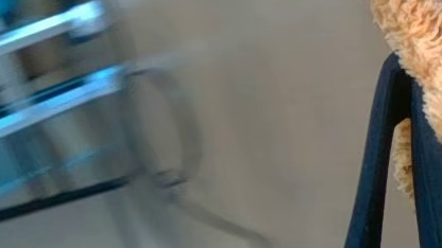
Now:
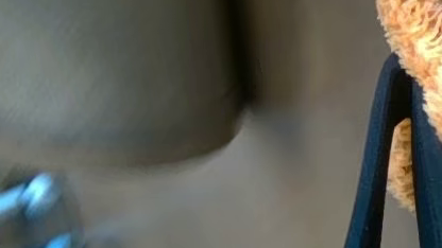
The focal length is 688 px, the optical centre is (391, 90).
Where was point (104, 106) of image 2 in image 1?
out of view
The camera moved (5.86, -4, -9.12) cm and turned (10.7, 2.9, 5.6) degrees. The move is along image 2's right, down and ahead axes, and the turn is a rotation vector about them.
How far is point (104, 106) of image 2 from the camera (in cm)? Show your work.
Match in image 1: out of view, so can't triangulate
Estimated depth ~ 36.7 cm
